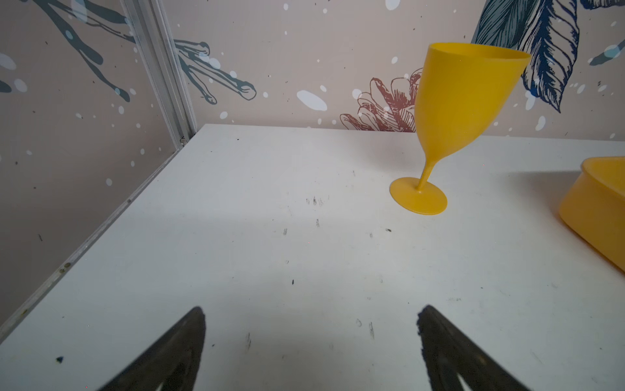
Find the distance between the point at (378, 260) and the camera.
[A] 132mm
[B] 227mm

B

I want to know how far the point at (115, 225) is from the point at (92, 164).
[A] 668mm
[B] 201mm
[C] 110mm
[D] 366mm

C

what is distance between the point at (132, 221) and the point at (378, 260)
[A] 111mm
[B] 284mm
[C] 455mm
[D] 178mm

B

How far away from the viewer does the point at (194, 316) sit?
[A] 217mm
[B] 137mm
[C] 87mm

C

